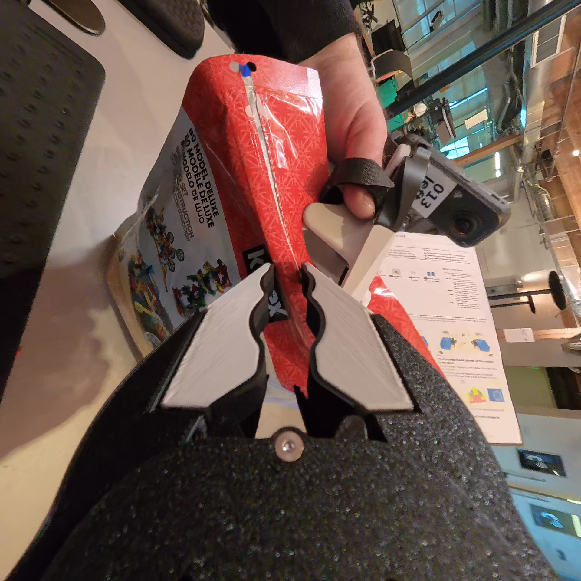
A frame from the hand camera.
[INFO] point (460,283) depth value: 549 millimetres
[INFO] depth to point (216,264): 178 millimetres
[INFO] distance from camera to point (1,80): 255 millimetres
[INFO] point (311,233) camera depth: 183 millimetres
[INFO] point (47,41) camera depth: 292 millimetres
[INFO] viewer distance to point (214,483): 46 millimetres
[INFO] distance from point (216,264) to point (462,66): 1170 millimetres
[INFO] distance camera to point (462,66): 826 millimetres
